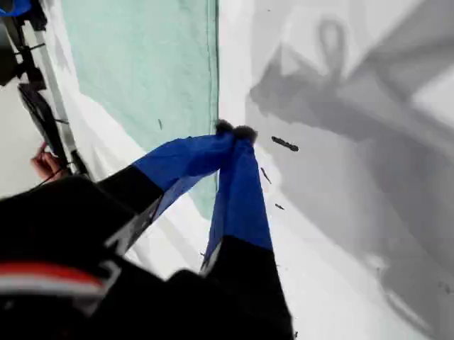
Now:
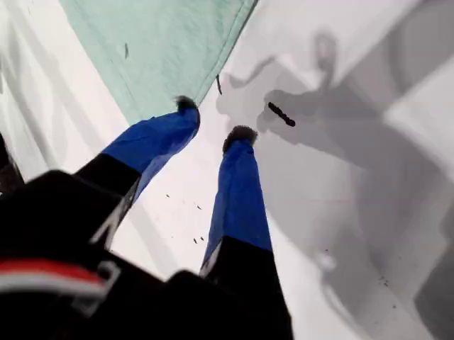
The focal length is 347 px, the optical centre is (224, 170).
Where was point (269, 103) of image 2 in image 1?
[272, 137]
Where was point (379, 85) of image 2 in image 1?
[342, 81]
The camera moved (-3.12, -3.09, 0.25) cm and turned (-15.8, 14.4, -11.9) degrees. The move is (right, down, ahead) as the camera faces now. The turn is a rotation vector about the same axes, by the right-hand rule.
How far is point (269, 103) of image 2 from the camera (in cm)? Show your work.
Match in image 1: (272, 137)
Lens distortion: small
Corrected for the turn = (272, 137) rotated by (15.8, -14.4, 11.9) degrees = (201, 38)
Shift in x = 201 − 269 = -68 px
Pixels from centre = 201 − 224 = -23 px
Depth = (focal length × move right − pixels from centre × move ahead) ÷ shift = (347 × (-3.12) − (-23) × 0.25) ÷ (-68) = (-1082.64 − (-5.75)) ÷ (-68) = -1076.89 ÷ (-68) = 15.8 cm
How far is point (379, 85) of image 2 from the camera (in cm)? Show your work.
Match in image 1: (342, 81)
Lens distortion: small
Corrected for the turn = (342, 81) rotated by (15.8, -14.4, 11.9) degrees = (284, -2)
Shift in x = 284 − 379 = -95 px
Pixels from centre = 284 − 224 = 60 px
Depth = (focal length × move right − pixels from centre × move ahead) ÷ shift = (347 × (-3.12) − 60 × 0.25) ÷ (-95) = (-1082.64 − 15) ÷ (-95) = -1097.64 ÷ (-95) = 11.6 cm
